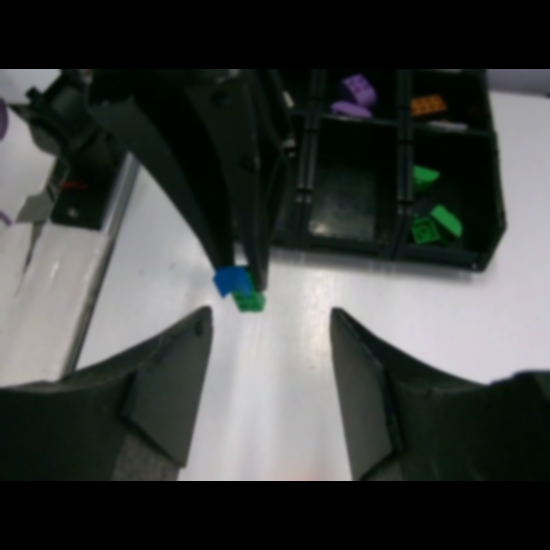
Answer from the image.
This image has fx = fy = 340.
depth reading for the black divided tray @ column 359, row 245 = 42 cm
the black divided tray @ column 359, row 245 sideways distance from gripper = 10 cm to the right
